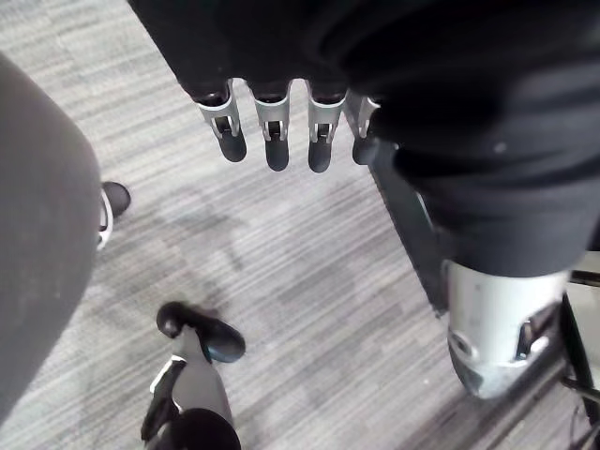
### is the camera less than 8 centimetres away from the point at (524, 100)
yes

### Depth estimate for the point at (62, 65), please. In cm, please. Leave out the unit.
50.0

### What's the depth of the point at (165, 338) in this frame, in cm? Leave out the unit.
55.9

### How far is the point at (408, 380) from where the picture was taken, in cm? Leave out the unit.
71.0

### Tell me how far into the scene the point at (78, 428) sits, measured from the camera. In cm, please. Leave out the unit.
51.8

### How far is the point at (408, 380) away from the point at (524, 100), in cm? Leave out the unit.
79.6

